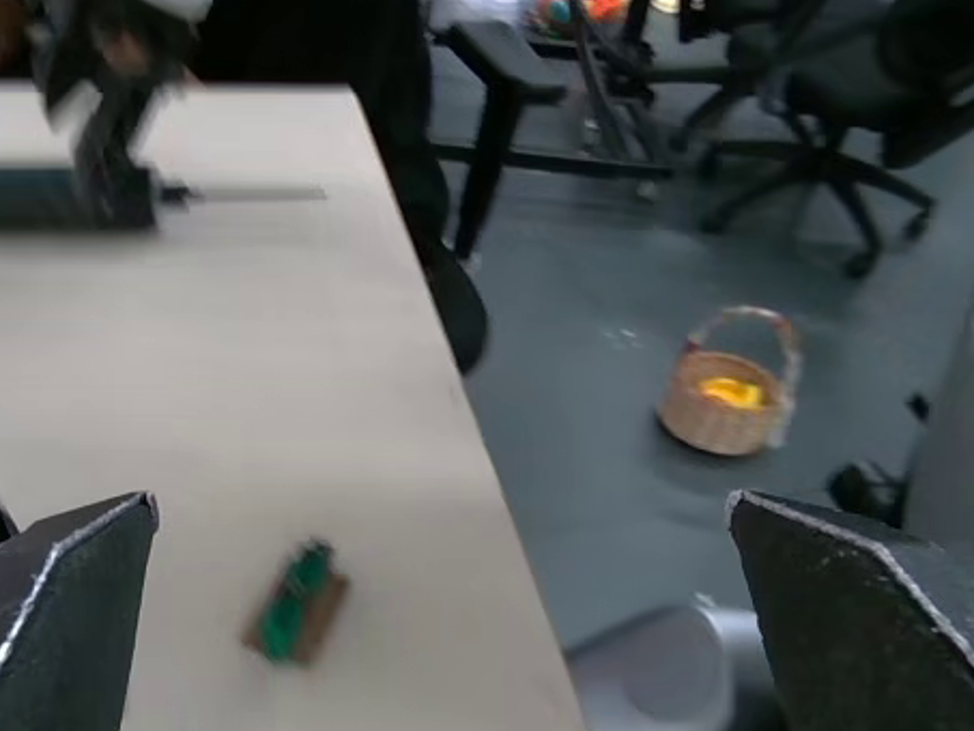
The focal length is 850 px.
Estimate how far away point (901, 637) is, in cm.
6.9
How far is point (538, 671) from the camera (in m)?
0.29
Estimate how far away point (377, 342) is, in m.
0.42
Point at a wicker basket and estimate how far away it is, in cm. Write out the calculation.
Position in the image: (714, 426)
Endpoints: (679, 361), (793, 399)
Apparent span = √((793 − 679)² + (399 − 361)²) = 120 px
Real span ≈ 18.7 cm
Depth = focal length × real span ÷ apparent span = 850 × 18.7 ÷ 120 = 132.5 cm
